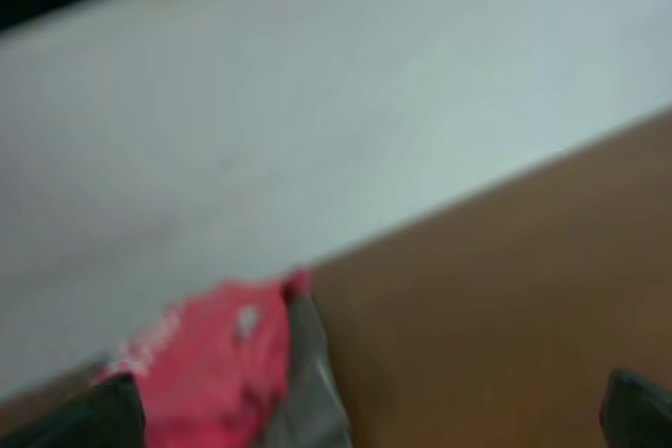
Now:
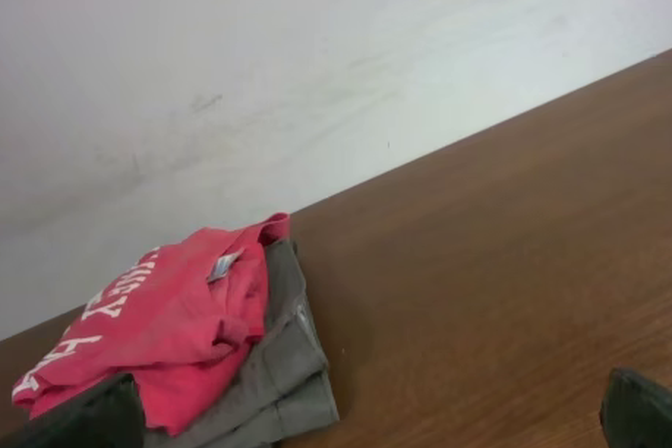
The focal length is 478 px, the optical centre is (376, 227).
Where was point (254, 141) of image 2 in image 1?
[274, 196]
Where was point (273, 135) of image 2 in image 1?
[292, 190]
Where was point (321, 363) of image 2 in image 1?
[342, 423]
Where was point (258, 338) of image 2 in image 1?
[281, 396]
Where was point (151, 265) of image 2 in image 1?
[176, 320]
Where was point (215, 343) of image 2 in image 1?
[241, 401]
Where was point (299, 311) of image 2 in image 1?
[320, 369]
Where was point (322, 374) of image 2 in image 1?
[344, 434]
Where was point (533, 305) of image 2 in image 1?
[548, 363]
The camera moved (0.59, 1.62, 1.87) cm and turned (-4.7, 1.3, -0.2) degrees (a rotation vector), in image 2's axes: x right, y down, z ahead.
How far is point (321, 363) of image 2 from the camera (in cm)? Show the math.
In image 1: (342, 423)
Lens distortion: small
Without the rotation = (342, 423) rotated by (4.7, -1.3, 0.2) degrees = (332, 379)
Disparity in y = 379 - 363 = 16 px
Pixels from centre = 379 - 227 = 152 px
Depth = (focal length * move down - pixels from centre * move ahead) / disparity = (478 * 1.62 - 152 * 1.87) / 16 = (774.36 - 284.24) / 16 = 490.12 / 16 = 30.6 cm
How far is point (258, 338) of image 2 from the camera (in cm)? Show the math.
In image 1: (281, 396)
Lens distortion: small
Without the rotation = (281, 396) rotated by (4.7, -1.3, 0.2) degrees = (272, 353)
Disparity in y = 353 - 338 = 15 px
Pixels from centre = 353 - 227 = 126 px
Depth = (focal length * move down - pixels from centre * move ahead) / disparity = (478 * 1.62 - 126 * 1.87) / 15 = (774.36 - 235.62) / 15 = 538.74 / 15 = 35.9 cm
